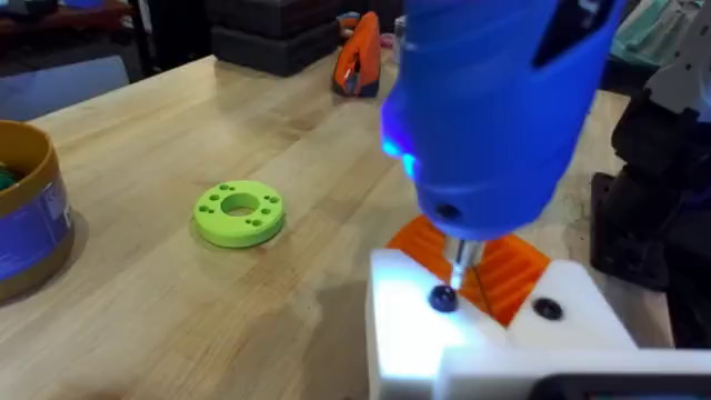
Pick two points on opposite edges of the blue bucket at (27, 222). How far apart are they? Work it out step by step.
Actual size ≈ 13.3 cm
Edge pixels: (37, 128), (37, 287)
Size in the image = 287 - 128 = 159 px
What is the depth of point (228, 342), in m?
0.310
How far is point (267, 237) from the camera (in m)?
0.396
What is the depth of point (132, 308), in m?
0.326
